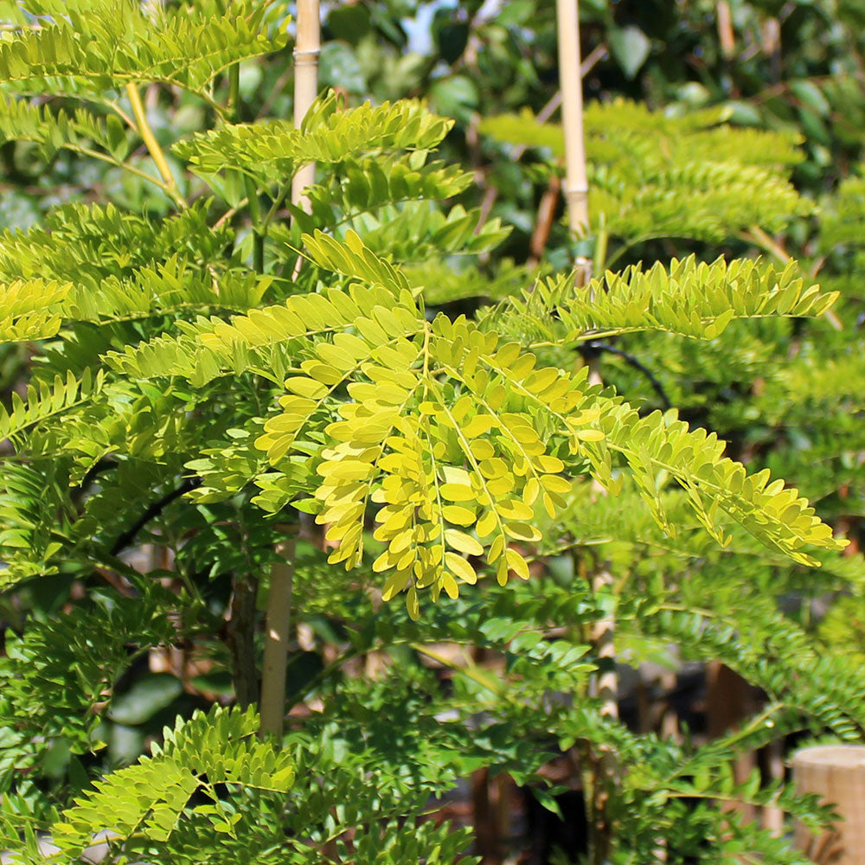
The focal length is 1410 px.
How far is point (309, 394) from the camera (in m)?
0.538
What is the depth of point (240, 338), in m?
0.553
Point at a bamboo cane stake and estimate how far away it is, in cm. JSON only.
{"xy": [278, 639], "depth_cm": 69.7}
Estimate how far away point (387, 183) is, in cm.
66.0
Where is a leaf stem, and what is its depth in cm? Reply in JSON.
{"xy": [153, 145], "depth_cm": 70.8}
